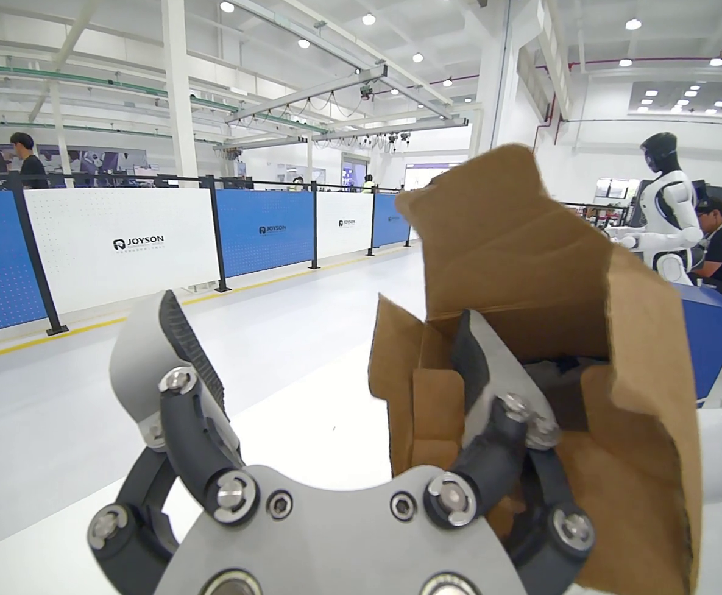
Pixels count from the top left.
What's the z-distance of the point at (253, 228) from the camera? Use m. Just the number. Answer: 3.17
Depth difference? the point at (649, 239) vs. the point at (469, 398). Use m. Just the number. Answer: 1.62
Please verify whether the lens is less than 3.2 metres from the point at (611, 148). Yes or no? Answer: no
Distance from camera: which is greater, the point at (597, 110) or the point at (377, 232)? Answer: point at (597, 110)
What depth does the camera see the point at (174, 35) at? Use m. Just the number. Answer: 2.28
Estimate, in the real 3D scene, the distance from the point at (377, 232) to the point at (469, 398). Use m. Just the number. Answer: 5.06
